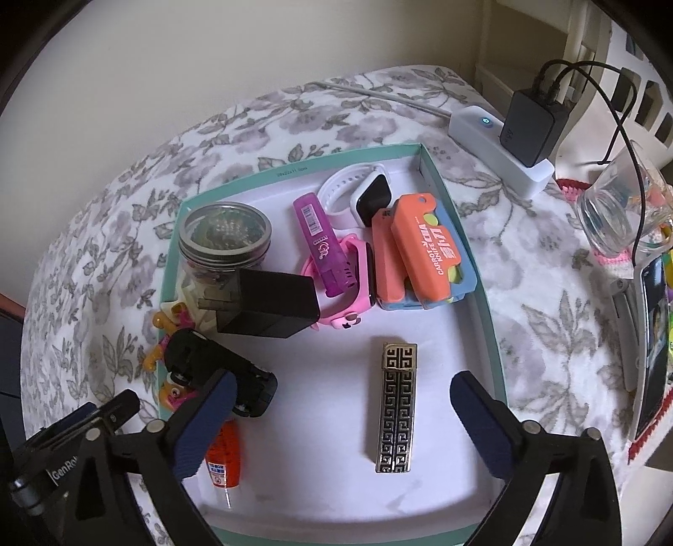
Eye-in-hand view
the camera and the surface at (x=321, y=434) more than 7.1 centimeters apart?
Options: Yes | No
Yes
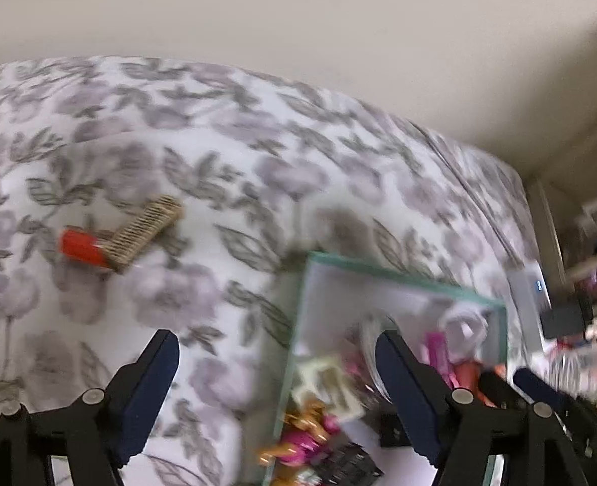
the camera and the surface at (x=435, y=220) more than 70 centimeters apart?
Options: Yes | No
No
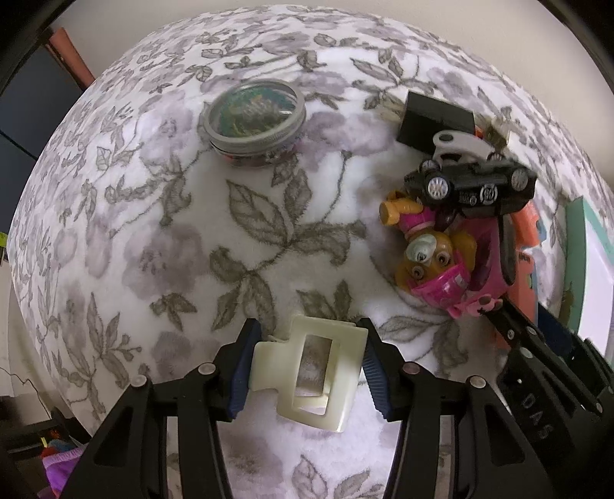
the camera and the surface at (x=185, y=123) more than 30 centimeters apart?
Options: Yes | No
No
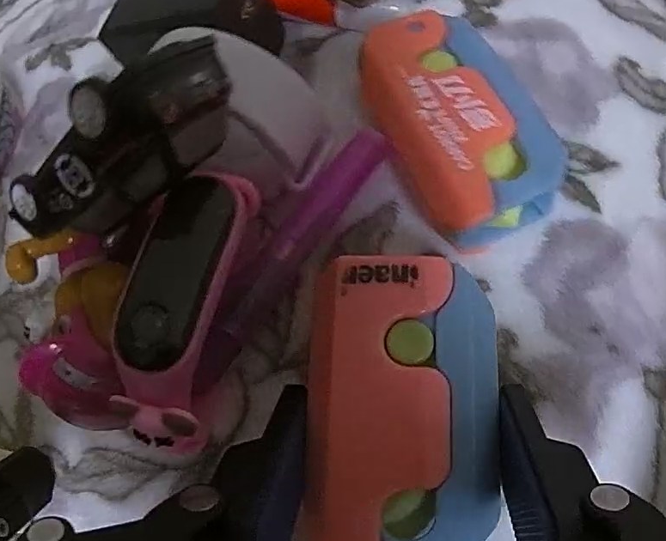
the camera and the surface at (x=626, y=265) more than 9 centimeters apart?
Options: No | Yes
Yes
